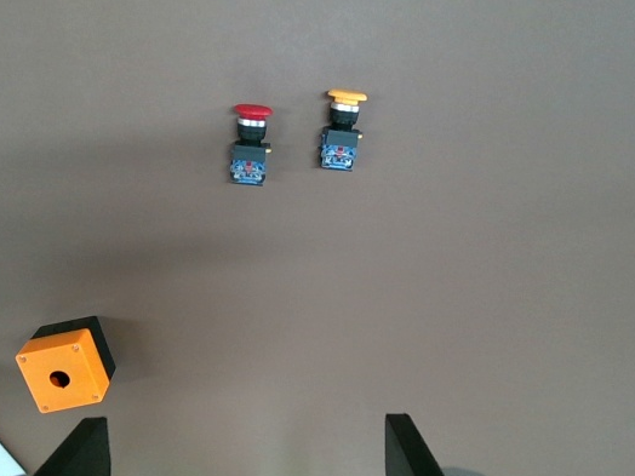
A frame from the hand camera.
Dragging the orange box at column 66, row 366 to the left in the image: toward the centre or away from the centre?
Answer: away from the centre
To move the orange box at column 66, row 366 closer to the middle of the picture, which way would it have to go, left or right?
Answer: right
